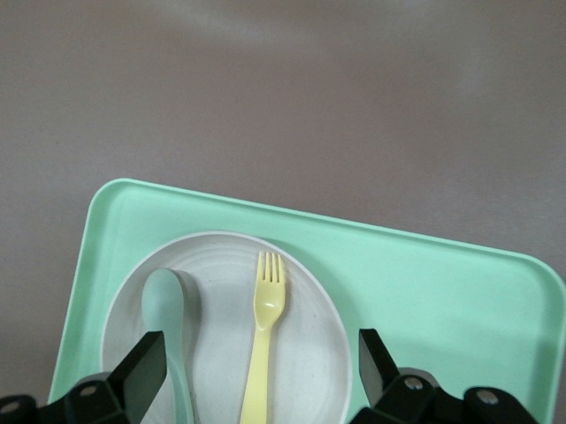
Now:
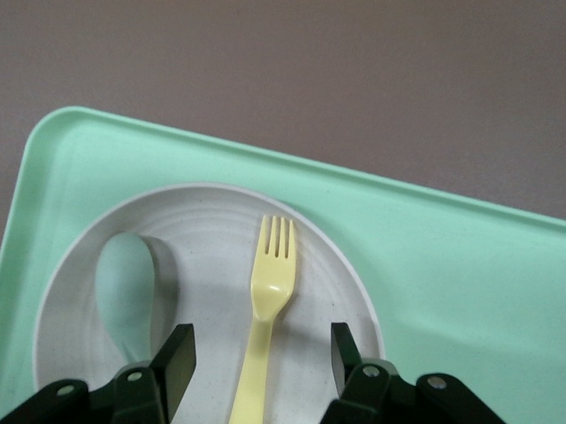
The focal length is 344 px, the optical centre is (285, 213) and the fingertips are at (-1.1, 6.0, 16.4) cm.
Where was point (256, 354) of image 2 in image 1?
[259, 356]
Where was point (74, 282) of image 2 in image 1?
[127, 306]
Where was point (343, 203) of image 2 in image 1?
[319, 239]
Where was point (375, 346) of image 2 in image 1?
[343, 345]
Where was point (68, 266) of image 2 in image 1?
[122, 295]
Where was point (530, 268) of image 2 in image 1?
[462, 282]
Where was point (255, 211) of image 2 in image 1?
[253, 249]
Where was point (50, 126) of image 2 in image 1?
[105, 193]
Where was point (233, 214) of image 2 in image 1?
[238, 251]
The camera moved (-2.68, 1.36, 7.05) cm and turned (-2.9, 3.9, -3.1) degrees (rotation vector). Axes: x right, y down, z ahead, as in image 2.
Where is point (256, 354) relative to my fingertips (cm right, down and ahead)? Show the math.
Match in image 1: (259, 356)
Lens distortion: small
Corrected for the turn = (259, 356) rotated by (2.9, -3.9, 3.1) degrees = (229, 335)
Shift in x = 229 - 256 = -27 px
Pixels from centre = 229 - 285 = -56 px
Depth = (focal length × move right - pixels from centre × move ahead) / shift = (344 × (-2.68) - (-56) × 7.05) / (-27) = (-921.92 - (-394.8)) / (-27) = -527.12 / (-27) = 19.5 cm
Right of the camera = (x - centre x) × depth / focal length = (256 - 285) × 19.5 / 344 = -1.6 cm
Down from the camera = (y - centre y) × depth / focal length = (354 - 213) × 19.5 / 344 = 8.0 cm
From the fingertips = (right, down, depth) - fingertips = (-1.6, 8.0, 19.5) - (-1.1, 6.0, 16.4) = (-0.5, 2.0, 3.1) cm
Would the fingertips close on that exact spot? no
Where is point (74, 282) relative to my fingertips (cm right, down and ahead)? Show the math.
Match in image 1: (127, 306)
Lens distortion: small
Corrected for the turn = (127, 306) rotated by (2.9, -3.9, 3.1) degrees = (95, 281)
Shift in x = 95 - 74 = 21 px
Pixels from centre = 95 - 285 = -190 px
Depth = (focal length × move right - pixels from centre × move ahead) / shift = (344 × (-2.68) - (-190) × 7.05) / 21 = (-921.92 - (-1339.5)) / 21 = 417.58 / 21 = 19.9 cm
Right of the camera = (x - centre x) × depth / focal length = (74 - 285) × 19.9 / 344 = -12.2 cm
Down from the camera = (y - centre y) × depth / focal length = (282 - 213) × 19.9 / 344 = 4.0 cm
From the fingertips = (right, down, depth) - fingertips = (-12.2, 4.0, 19.9) - (-1.1, 6.0, 16.4) = (-11.1, -2.0, 3.5) cm
Would the fingertips close on that exact spot? no
